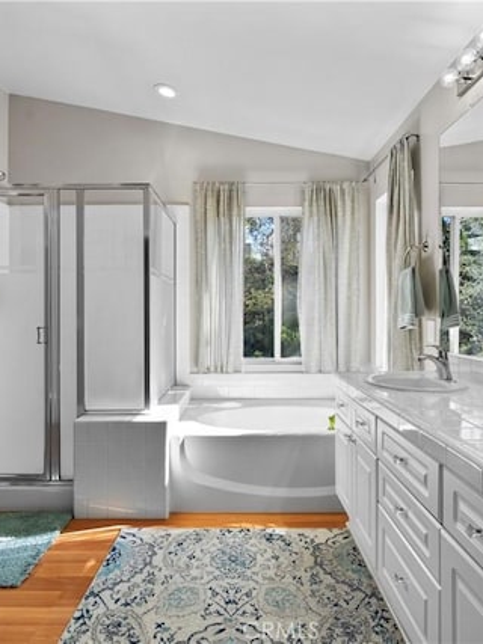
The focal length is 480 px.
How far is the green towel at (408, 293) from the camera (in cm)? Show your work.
Edges: (410, 266), (410, 329)
Actual size: about 35.2 cm
Size in pixels = 329 - 266 = 63 px
Depth = focal length * actual size / size in pixels = 480 * 35.2 / 63 = 268.2 cm
